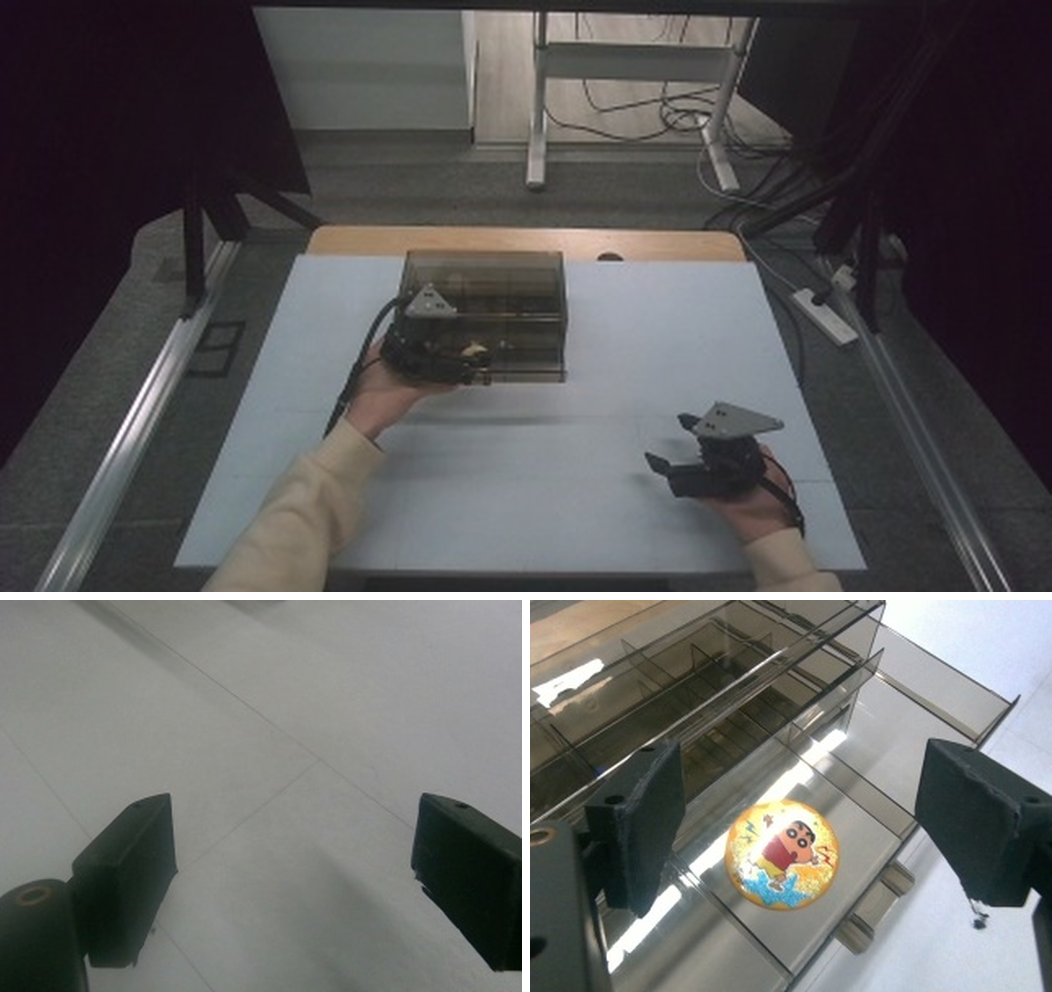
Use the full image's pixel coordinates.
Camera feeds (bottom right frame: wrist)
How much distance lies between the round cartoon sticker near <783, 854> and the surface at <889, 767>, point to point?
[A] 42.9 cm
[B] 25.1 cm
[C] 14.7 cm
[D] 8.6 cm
C
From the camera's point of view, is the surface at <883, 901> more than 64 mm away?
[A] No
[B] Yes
B
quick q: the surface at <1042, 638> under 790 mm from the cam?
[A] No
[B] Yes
B
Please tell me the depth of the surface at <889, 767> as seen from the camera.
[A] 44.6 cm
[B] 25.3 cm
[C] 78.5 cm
B
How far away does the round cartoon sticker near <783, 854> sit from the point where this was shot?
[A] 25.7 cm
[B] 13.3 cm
B
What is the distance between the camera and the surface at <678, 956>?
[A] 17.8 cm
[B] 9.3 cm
A
